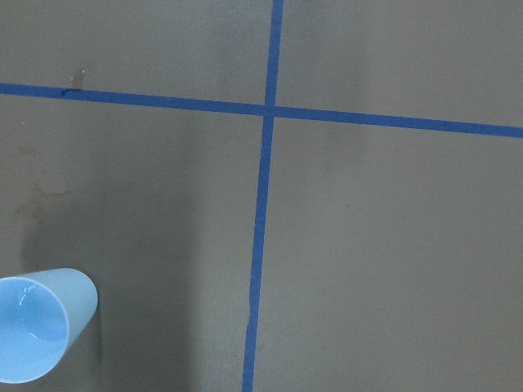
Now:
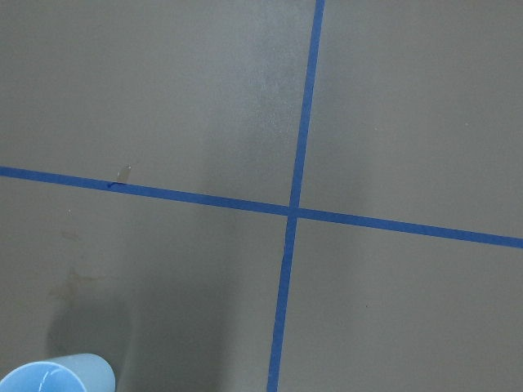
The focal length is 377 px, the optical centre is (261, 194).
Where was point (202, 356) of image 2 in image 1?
[182, 264]
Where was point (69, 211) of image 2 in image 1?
[22, 123]
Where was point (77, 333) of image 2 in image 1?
[51, 250]
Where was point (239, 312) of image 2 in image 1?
[217, 219]
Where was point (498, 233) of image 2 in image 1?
[490, 123]
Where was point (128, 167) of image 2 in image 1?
[82, 70]
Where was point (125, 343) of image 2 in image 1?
[102, 256]
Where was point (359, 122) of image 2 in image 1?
[341, 4]
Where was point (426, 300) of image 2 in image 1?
[411, 196]
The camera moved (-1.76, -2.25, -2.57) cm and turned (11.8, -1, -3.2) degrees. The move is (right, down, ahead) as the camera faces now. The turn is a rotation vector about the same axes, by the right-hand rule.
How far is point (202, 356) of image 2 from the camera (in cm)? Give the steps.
Match in image 1: (182, 264)
Lens distortion: small
Without the rotation = (182, 264) rotated by (-11.8, 1, 3.2) degrees = (178, 344)
Shift in x = 178 - 202 = -24 px
Pixels from centre = 178 - 261 = -83 px
Depth = (focal length * move right - pixels from centre * move ahead) / shift = (377 * (-1.76) - (-83) * (-2.57)) / (-24) = (-663.52 - 213.31) / (-24) = -876.83 / (-24) = 36.5 cm
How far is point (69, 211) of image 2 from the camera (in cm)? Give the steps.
Match in image 1: (22, 123)
Lens distortion: small
Without the rotation = (22, 123) rotated by (-11.8, 1, 3.2) degrees = (38, 189)
Shift in x = 38 - 69 = -31 px
Pixels from centre = 38 - 261 = -223 px
Depth = (focal length * move right - pixels from centre * move ahead) / shift = (377 * (-1.76) - (-223) * (-2.57)) / (-31) = (-663.52 - 573.11) / (-31) = -1236.63 / (-31) = 39.9 cm
